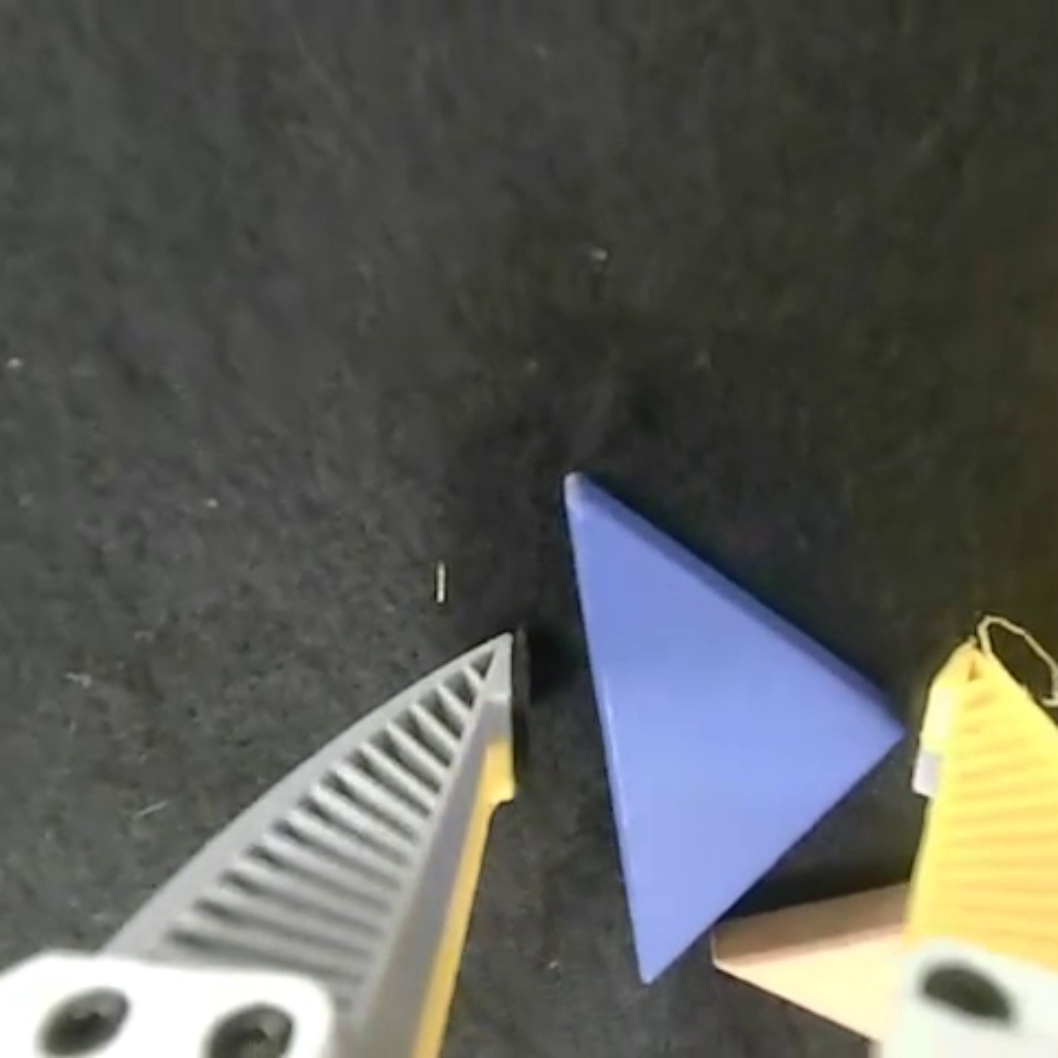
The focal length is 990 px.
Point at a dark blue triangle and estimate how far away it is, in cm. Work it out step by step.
Position in the image: (702, 717)
Edge pixels: (601, 729), (871, 685)
Apparent size = √((871 − 601)² + (729 − 685)²) = 274 px
True size ≈ 3.4 cm
Depth = focal length × true size / apparent size = 990 × 3.4 / 274 = 12.3 cm
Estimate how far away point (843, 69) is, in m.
0.104
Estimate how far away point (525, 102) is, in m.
0.106
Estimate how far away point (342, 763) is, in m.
0.101
